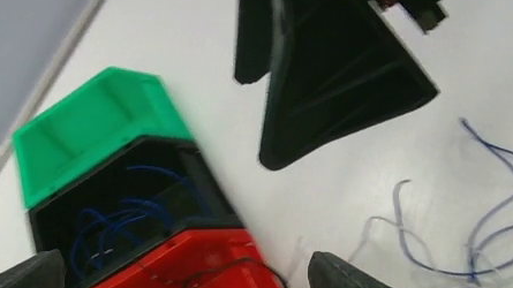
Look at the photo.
Is the adjoining black bin at (135, 174) beyond where the jaws end up after a 0.15m advance along their pointing direction? Answer: Yep.
In which direction and by how much should the end effector translate sideways to align with the adjoining black bin at (135, 174)? Answer: Left: 0.062m.
